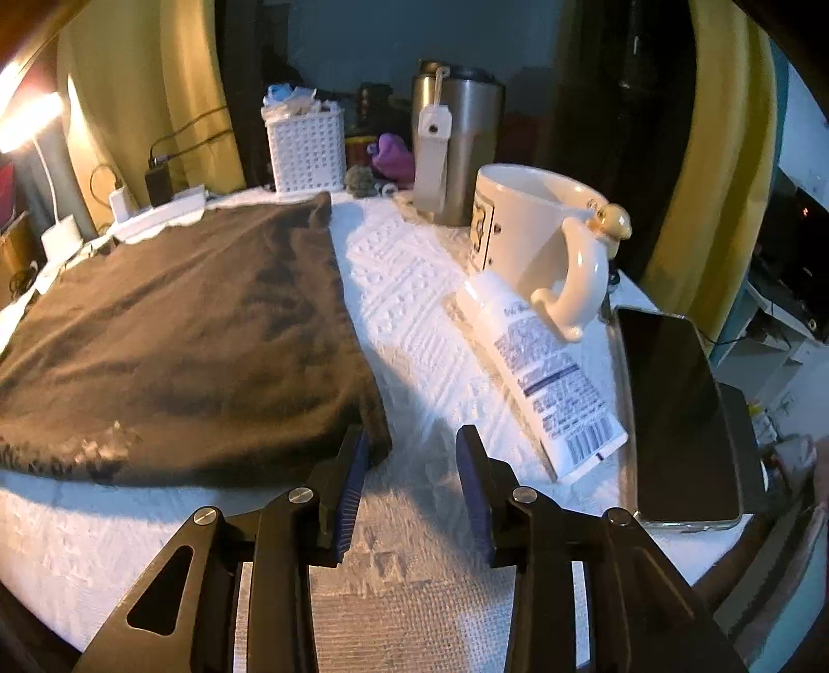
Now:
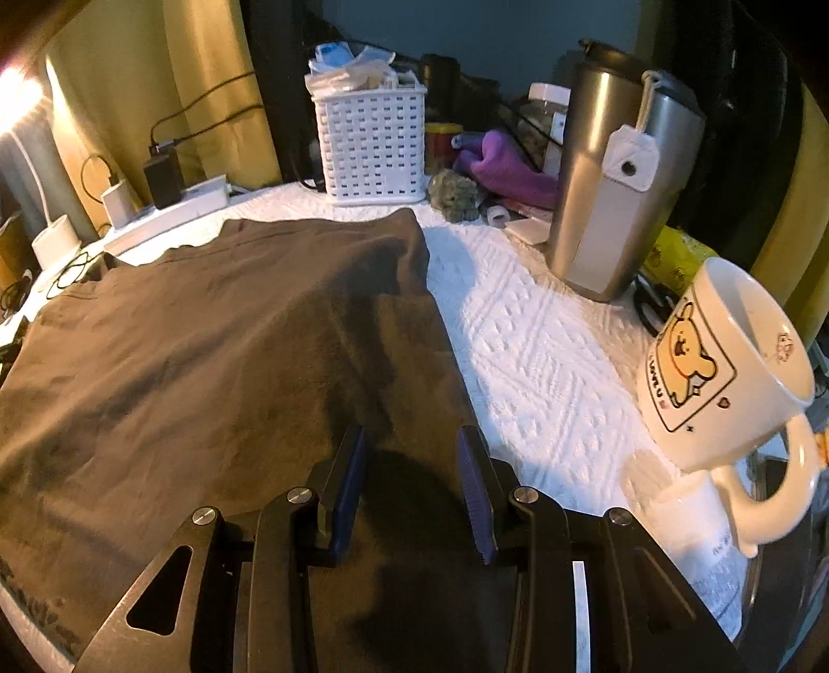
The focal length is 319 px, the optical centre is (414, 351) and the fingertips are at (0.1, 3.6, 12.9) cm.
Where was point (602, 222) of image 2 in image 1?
[427, 167]
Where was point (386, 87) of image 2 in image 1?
[312, 113]
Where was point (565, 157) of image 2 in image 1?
[413, 137]
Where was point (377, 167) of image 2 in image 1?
[309, 168]
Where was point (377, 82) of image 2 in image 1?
[306, 110]
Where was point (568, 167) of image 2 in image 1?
[413, 142]
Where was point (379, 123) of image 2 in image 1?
[308, 138]
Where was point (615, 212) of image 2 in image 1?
[433, 157]
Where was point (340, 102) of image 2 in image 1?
[282, 125]
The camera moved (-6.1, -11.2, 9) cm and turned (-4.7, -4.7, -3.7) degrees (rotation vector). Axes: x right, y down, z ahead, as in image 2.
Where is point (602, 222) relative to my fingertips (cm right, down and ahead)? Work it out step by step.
Same point in image 1: (427, 167)
Lens distortion: too large to triangulate
Estimated depth: about 14.3 cm
Right of the camera: about 10.4 cm
Down from the camera: about -7.1 cm
Offset = (right, down, depth) - fingertips = (10.4, -7.1, 14.3) - (0.1, 3.6, 12.9) = (10.3, -10.7, 1.4) cm
Between the fingers? no
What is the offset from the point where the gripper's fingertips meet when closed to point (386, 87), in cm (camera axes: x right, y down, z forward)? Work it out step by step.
Same point in image 1: (312, 113)
Lens distortion: too large to triangulate
Estimated depth: about 19.6 cm
Right of the camera: about -2.3 cm
Down from the camera: about -22.0 cm
Offset = (right, down, depth) - fingertips = (-2.3, -22.0, 19.6) - (0.1, 3.6, 12.9) = (-2.4, -25.6, 6.7) cm
Between the fingers? no
